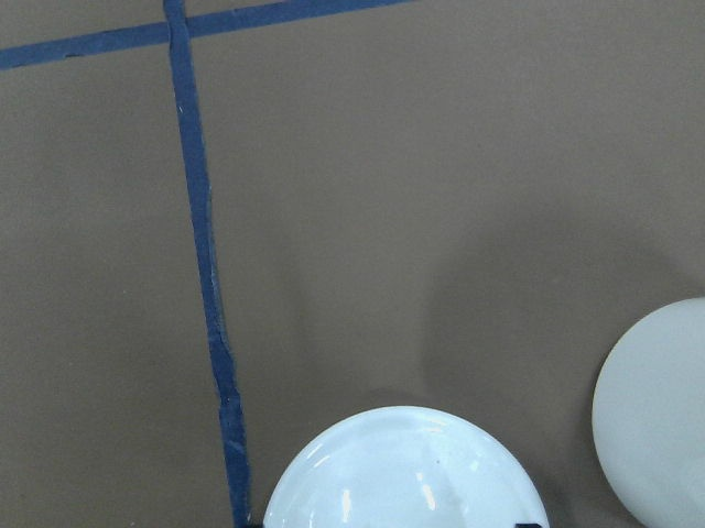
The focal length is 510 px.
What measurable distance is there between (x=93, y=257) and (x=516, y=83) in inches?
7.66

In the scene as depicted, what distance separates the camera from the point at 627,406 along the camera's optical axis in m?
0.198

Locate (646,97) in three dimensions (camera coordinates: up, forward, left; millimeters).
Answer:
(73, 219, -126)

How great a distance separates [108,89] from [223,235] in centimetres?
8.2

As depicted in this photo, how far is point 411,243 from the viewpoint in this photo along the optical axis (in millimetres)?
214

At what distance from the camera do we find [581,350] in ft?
0.688

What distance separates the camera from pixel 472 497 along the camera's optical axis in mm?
202

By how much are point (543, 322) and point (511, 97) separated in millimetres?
97

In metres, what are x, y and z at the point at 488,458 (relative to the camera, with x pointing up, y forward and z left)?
(-0.076, 0.203, -0.054)

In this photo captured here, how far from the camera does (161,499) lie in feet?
0.673

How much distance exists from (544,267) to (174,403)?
0.532 ft

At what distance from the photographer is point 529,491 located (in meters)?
0.201

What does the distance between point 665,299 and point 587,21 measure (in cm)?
12.4

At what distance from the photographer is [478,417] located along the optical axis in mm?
207

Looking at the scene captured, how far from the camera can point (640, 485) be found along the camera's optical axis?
0.194 metres

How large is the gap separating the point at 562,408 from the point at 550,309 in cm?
4.0

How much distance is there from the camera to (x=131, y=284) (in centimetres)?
21.4

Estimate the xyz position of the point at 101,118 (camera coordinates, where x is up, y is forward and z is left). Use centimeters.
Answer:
(6.4, 22.0, 10.8)
